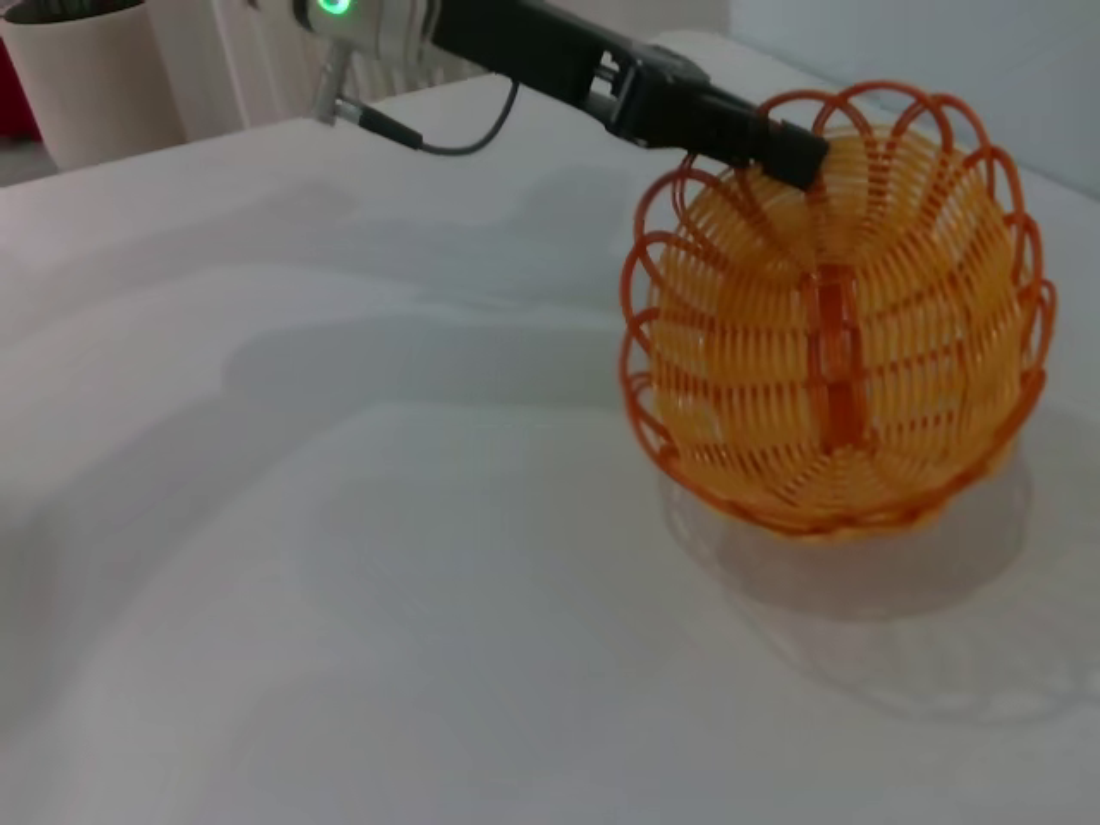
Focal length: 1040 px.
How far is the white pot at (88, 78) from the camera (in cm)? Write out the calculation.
Physical size ~ 21.0 cm
Edge pixels: (26, 95), (160, 54)
Apparent size = sqrt((160 - 26)**2 + (95 - 54)**2) = 140 px
Distance from the camera = focal length * physical size / apparent size = 1040 * 21.0 / 140 = 156.0 cm
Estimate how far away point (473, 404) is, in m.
0.43
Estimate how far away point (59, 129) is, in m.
1.60
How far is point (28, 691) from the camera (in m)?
0.33
